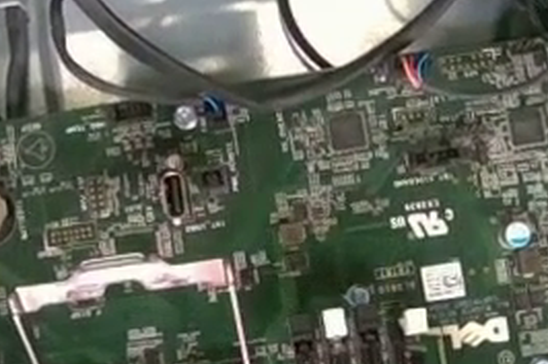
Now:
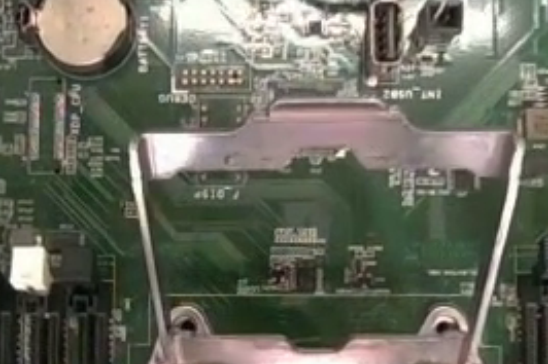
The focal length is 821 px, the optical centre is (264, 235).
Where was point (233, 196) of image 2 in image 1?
[97, 313]
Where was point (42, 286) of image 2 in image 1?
out of view
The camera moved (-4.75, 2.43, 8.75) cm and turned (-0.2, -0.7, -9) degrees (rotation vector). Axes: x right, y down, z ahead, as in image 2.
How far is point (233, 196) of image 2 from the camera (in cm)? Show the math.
Same point in image 1: (97, 313)
Lens distortion: small
Corrected for the turn = (97, 313) rotated by (0.2, 0.7, 9) degrees = (98, 284)
Disparity in x = 98 − 233 = -135 px
Pixels from centre = 98 − 264 = -166 px
Depth = (focal length × move right − pixels from centre × move ahead) ÷ disparity = (821 × (-4.75) − (-166) × 8.75) ÷ (-135) = (-3899.75 − (-1452.5)) ÷ (-135) = -2447.25 ÷ (-135) = 18.1 cm
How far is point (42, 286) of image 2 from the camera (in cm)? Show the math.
Same point in image 1: out of view, so can't triangulate
Estimated depth ≈ 16.1 cm
